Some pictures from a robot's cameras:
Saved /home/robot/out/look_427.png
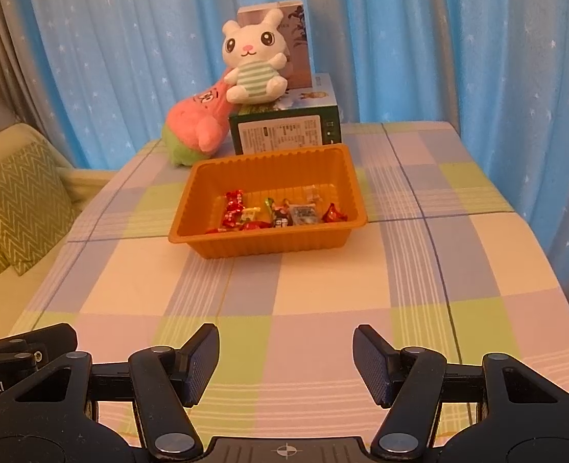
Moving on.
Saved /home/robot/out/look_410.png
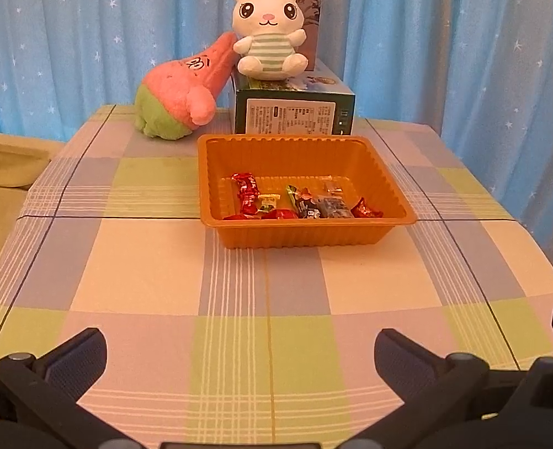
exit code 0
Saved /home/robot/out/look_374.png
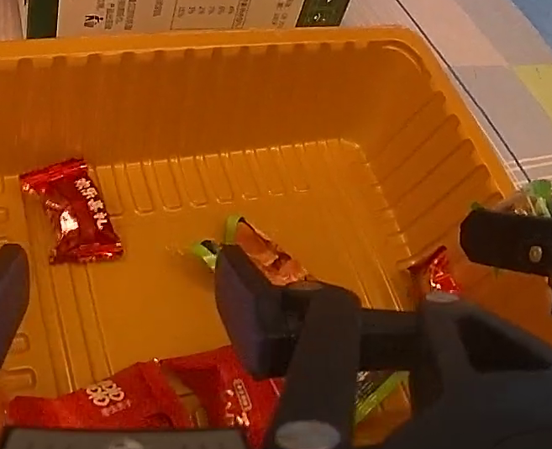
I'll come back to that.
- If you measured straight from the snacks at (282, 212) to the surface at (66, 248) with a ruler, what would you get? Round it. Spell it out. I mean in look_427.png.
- forty-one centimetres
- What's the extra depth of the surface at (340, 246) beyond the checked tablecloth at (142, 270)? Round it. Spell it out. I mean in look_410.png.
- seven centimetres
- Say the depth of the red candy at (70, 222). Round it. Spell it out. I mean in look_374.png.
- twenty-six centimetres
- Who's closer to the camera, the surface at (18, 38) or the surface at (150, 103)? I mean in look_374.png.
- the surface at (150, 103)
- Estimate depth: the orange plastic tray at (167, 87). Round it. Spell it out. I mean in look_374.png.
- twenty-eight centimetres
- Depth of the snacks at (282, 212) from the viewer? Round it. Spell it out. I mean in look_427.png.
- fifty-eight centimetres
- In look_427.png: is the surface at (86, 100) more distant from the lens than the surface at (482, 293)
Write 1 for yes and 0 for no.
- 1
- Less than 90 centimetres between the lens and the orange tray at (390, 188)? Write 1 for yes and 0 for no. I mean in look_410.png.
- 1
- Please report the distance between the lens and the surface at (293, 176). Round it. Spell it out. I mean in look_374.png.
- thirty-four centimetres
